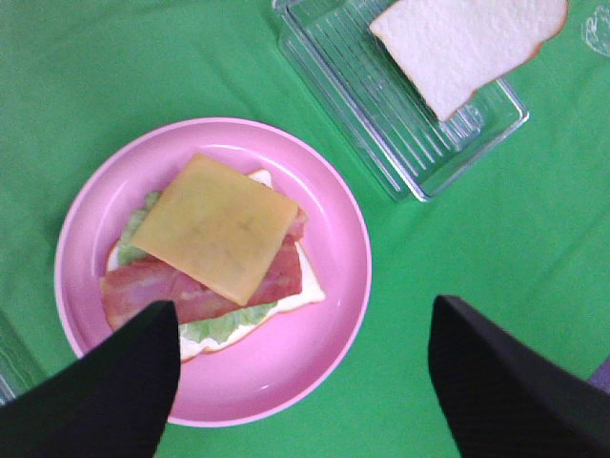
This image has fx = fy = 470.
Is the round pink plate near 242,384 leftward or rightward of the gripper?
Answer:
left
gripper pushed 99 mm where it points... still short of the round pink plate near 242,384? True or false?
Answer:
True.
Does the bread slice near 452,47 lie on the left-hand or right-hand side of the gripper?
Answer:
right
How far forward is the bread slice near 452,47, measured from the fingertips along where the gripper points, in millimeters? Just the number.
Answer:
308
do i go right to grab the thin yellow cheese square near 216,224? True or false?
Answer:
False.
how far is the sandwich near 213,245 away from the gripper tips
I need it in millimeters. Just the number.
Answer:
203
